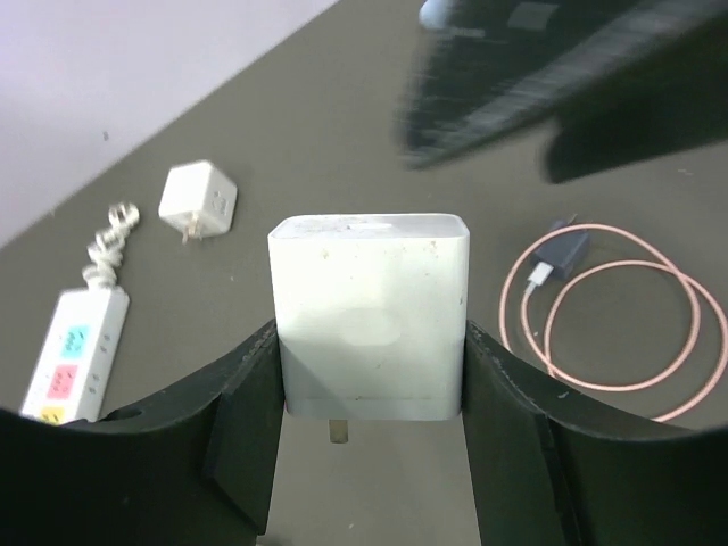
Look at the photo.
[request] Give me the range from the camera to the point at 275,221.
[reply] 18.4 inches.
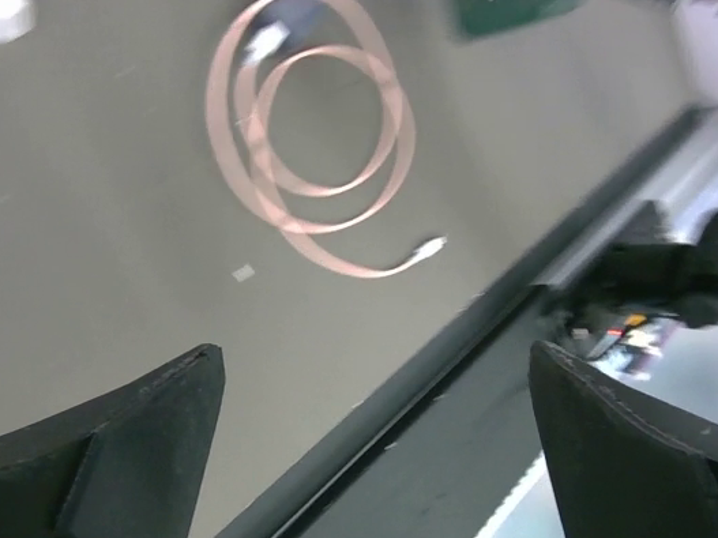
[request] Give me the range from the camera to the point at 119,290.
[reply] 11.0 inches.
